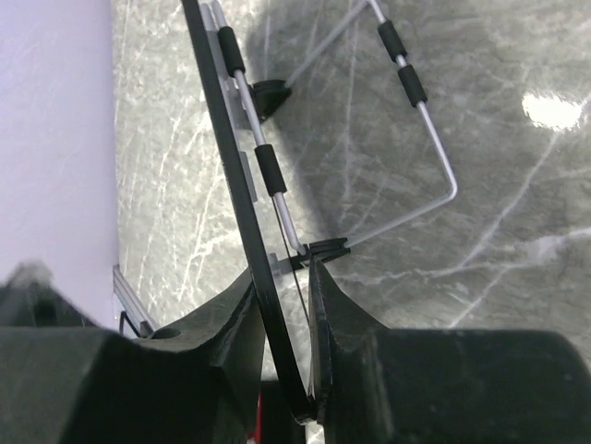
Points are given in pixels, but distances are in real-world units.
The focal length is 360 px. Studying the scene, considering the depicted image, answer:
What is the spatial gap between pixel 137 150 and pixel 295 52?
42.7 cm

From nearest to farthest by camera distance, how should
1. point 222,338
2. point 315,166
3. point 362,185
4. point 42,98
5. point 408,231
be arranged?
point 222,338, point 408,231, point 362,185, point 315,166, point 42,98

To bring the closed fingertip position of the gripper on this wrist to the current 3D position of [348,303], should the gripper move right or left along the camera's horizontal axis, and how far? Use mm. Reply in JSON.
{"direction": "right", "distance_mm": 17}

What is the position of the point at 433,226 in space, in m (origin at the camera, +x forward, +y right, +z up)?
(0.241, 0.087, -0.004)

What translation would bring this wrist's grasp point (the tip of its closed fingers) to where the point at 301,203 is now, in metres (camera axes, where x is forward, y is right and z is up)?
(0.185, 0.004, 0.034)

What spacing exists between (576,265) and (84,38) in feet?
2.57

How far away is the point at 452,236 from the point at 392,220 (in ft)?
0.15

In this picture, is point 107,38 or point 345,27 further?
point 107,38

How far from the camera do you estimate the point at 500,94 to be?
7.84 inches

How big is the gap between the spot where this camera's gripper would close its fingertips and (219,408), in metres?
0.09

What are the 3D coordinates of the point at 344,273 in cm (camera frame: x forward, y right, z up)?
(30.7, 3.5, -4.5)

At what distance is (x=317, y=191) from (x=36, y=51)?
60.7 cm

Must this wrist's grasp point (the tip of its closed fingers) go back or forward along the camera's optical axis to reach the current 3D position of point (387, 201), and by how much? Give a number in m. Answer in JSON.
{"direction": "forward", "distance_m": 0.115}

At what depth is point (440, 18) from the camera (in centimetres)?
21.7

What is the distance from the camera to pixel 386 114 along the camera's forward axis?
0.26 m

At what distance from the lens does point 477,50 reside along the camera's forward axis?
0.20m

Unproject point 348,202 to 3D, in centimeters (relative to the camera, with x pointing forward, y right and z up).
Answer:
(29.2, 3.7, 1.5)

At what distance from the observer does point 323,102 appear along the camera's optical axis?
0.30m

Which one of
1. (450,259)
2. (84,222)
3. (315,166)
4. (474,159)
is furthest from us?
(84,222)

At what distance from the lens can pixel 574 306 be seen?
18.8cm

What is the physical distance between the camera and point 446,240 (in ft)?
0.77

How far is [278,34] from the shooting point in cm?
32.4

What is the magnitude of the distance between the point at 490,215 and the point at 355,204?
0.337 ft

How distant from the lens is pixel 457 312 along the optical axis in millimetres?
237

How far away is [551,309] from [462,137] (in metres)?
0.11

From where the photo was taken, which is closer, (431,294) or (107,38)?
(431,294)

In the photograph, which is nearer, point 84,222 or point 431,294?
point 431,294
